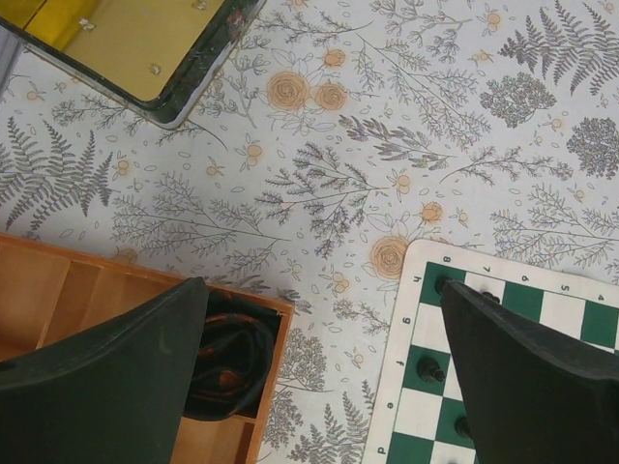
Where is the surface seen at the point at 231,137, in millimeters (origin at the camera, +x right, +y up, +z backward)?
(-70, 86, -384)

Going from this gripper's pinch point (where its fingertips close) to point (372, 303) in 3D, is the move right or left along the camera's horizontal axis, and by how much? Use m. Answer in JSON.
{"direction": "right", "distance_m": 0.050}

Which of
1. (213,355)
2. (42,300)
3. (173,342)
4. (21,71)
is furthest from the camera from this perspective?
(21,71)

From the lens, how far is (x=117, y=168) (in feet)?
1.244

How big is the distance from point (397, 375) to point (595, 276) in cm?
20.6

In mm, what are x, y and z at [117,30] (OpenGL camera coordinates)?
(-178, 188, -396)

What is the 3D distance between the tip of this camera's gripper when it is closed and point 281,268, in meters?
0.220

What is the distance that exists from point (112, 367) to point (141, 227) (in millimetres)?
306

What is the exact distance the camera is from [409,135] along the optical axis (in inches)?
15.18

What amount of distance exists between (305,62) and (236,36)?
0.221 ft

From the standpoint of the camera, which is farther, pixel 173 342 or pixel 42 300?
pixel 42 300

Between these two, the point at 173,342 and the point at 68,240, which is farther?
the point at 68,240

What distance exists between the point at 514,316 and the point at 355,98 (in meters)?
0.324

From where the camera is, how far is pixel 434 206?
376mm

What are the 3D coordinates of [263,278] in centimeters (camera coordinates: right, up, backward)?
(-3.9, -4.1, -36.5)

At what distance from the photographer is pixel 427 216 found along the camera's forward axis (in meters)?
0.374

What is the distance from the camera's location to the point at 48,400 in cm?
6.7

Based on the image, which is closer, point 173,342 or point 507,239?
point 173,342

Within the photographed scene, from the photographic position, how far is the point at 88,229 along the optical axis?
37.1 centimetres

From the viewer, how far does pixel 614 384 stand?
58 millimetres

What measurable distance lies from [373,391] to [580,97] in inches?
13.62

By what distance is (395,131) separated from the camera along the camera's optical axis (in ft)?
1.267

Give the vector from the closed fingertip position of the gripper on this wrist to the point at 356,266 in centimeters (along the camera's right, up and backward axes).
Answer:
(3.6, -1.0, -21.9)

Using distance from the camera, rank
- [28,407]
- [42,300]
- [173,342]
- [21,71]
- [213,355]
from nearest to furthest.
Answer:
1. [28,407]
2. [173,342]
3. [213,355]
4. [42,300]
5. [21,71]

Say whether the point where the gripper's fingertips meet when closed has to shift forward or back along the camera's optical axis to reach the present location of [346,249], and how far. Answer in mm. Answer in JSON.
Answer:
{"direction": "forward", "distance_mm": 221}

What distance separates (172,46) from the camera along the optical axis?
0.393 metres

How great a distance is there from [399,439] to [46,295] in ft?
1.058
